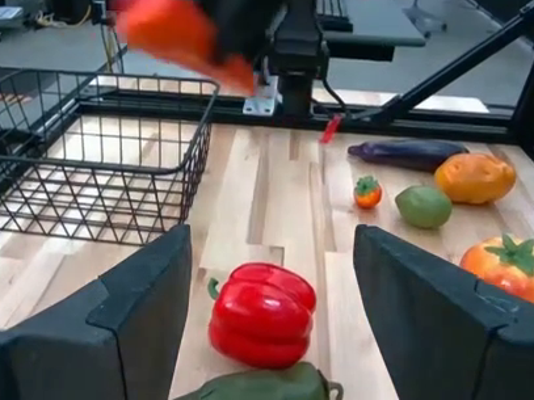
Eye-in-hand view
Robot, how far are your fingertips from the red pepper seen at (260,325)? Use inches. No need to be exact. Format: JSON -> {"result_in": 9}
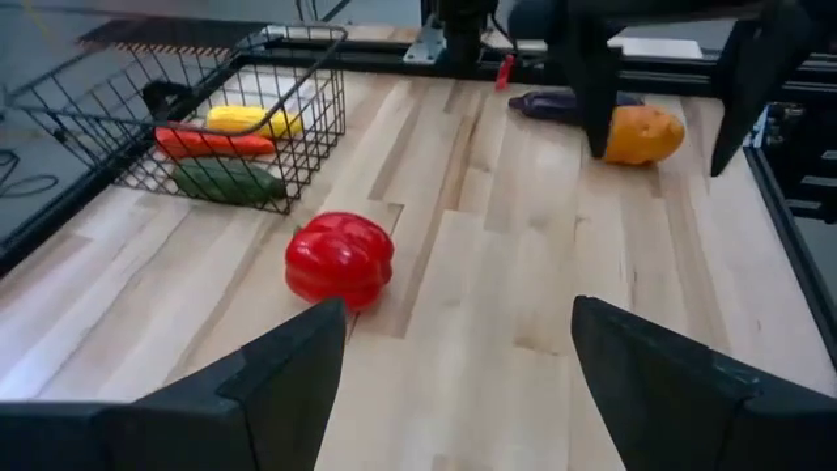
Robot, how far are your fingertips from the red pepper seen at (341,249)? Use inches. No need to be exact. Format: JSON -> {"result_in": 9}
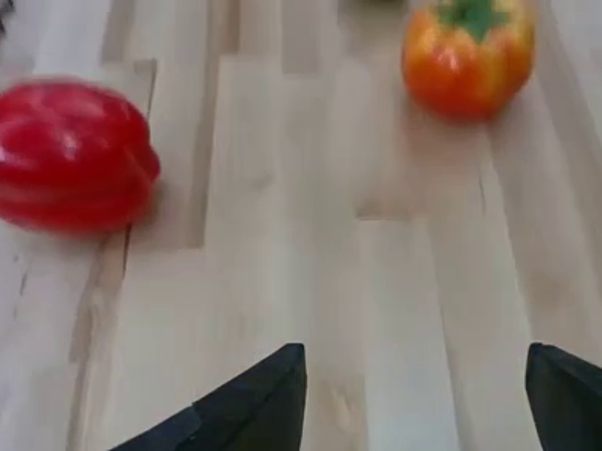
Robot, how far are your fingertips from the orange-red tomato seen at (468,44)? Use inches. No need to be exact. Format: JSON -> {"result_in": 9}
